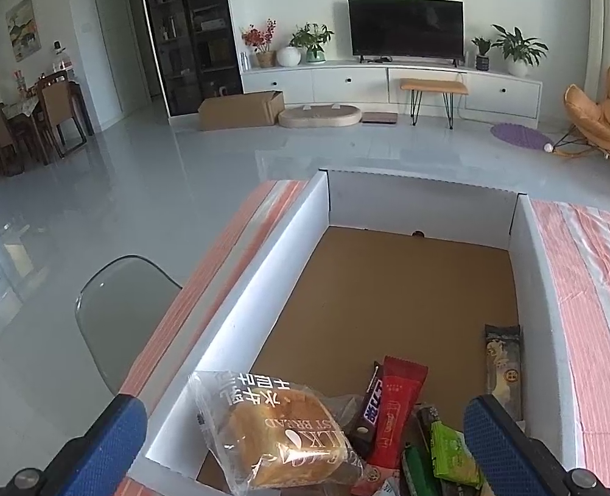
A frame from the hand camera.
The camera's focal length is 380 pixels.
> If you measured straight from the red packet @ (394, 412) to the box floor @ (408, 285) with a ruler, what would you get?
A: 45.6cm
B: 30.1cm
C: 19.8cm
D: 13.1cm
C
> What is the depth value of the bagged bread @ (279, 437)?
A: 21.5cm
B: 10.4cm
A
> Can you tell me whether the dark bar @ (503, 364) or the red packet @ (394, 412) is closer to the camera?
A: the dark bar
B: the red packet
B
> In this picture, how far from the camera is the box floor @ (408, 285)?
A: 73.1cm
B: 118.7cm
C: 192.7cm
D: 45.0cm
D
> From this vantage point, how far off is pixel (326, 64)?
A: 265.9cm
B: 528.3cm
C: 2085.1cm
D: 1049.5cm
A
